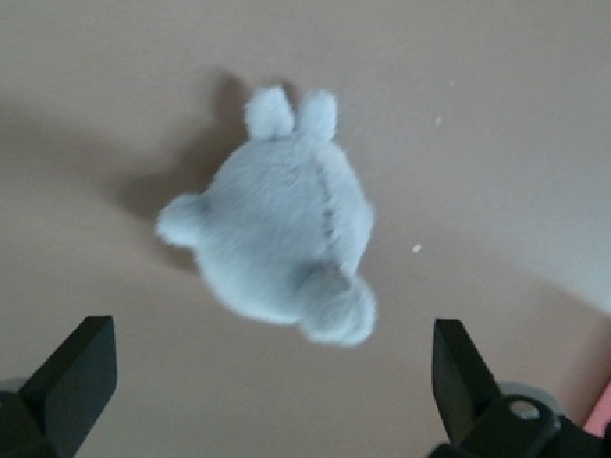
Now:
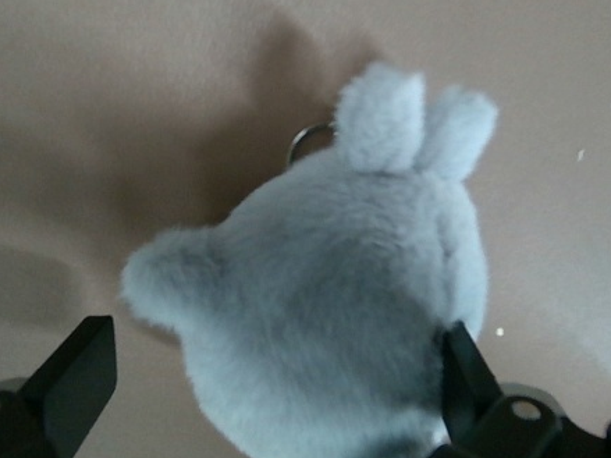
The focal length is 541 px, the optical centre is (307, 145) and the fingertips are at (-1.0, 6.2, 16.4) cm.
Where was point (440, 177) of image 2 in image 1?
[313, 137]
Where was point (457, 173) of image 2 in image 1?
[324, 135]
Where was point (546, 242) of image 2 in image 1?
[433, 182]
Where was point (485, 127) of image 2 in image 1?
[330, 106]
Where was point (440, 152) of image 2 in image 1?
[308, 124]
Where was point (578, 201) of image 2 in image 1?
[447, 150]
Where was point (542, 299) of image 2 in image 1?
[444, 221]
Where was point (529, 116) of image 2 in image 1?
[394, 102]
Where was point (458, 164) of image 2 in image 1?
[322, 130]
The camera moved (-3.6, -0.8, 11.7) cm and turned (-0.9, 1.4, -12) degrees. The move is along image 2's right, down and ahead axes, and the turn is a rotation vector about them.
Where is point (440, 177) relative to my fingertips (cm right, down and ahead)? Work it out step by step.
Match in image 1: (313, 137)
Lens distortion: small
Corrected for the turn = (313, 137) rotated by (0.9, -1.4, 12) degrees = (302, 129)
Parallax in x = 302 − 440 = -138 px
Pixels from centre = 302 − 307 = -5 px
Depth = (focal length × move right − pixels from centre × move ahead) ÷ parallax = (541 × (-3.6) − (-5) × 11.7) ÷ (-138) = (-1947.6 − (-58.5)) ÷ (-138) = -1889.1 ÷ (-138) = 13.7 cm
Right of the camera = (x − centre x) × depth ÷ focal length = (440 − 307) × 13.7 ÷ 541 = 3.4 cm
Down from the camera = (y − centre y) × depth ÷ focal length = (177 − 145) × 13.7 ÷ 541 = 0.8 cm
Offset = (right, down, depth) − fingertips = (3.4, 0.8, 13.7) − (-1.0, 6.2, 16.4) = (4.4, -5.4, -2.7) cm
If I closed now, would that point be between the fingertips? no
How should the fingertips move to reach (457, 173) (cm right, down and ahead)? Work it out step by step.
Match in image 1: (324, 135)
Lens distortion: small
Corrected for the turn = (324, 135) rotated by (0.9, -1.4, 12) degrees = (313, 129)
Parallax in x = 313 − 457 = -144 px
Pixels from centre = 313 − 307 = 6 px
Depth = (focal length × move right − pixels from centre × move ahead) ÷ parallax = (541 × (-3.6) − 6 × 11.7) ÷ (-144) = (-1947.6 − 70.2) ÷ (-144) = -2017.8 ÷ (-144) = 14.0 cm
Right of the camera = (x − centre x) × depth ÷ focal length = (457 − 307) × 14.0 ÷ 541 = 3.9 cm
Down from the camera = (y − centre y) × depth ÷ focal length = (173 − 145) × 14.0 ÷ 541 = 0.7 cm
Offset = (right, down, depth) − fingertips = (3.9, 0.7, 14.0) − (-1.0, 6.2, 16.4) = (4.9, -5.5, -2.4) cm
If I closed now, would that point be between the fingertips? no
